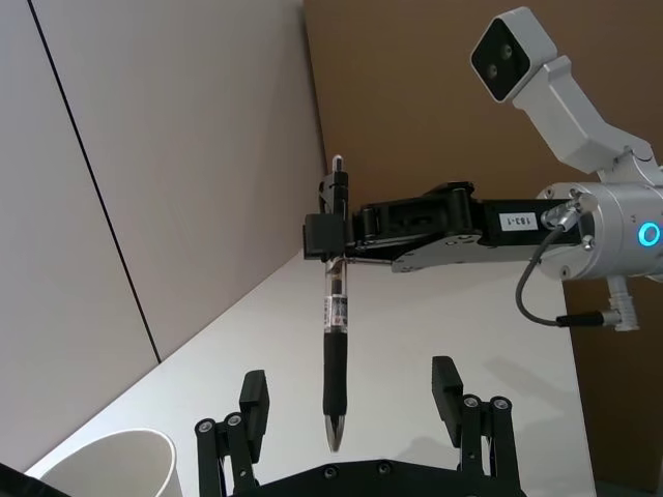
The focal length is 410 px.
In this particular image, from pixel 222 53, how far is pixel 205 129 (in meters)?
0.138

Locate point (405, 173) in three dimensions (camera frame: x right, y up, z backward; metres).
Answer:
(0.155, 0.149, -0.881)

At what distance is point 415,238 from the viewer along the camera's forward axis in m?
0.195

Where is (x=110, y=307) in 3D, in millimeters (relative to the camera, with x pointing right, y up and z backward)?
(-282, -82, -512)

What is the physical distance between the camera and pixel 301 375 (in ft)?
1.675

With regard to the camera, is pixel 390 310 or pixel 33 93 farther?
pixel 390 310

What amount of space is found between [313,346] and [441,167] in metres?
0.476

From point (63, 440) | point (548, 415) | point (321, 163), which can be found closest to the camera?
point (548, 415)

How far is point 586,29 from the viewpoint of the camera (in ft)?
2.137

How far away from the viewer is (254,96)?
758mm

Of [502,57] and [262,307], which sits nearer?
[502,57]

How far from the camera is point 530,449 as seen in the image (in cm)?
36.3

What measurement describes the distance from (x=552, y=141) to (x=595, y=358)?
0.747 metres

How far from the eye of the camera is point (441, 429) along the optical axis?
398 mm

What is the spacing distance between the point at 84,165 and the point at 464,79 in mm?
646

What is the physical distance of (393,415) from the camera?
423 mm

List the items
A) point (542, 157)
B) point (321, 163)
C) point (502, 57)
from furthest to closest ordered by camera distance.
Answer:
point (321, 163), point (542, 157), point (502, 57)

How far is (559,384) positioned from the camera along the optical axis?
0.439m

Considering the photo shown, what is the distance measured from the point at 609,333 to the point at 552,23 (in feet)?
1.940

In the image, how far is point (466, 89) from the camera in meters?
0.765

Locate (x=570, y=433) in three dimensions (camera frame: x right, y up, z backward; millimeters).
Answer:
(220, -177, -375)

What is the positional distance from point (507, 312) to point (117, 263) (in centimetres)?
54.5
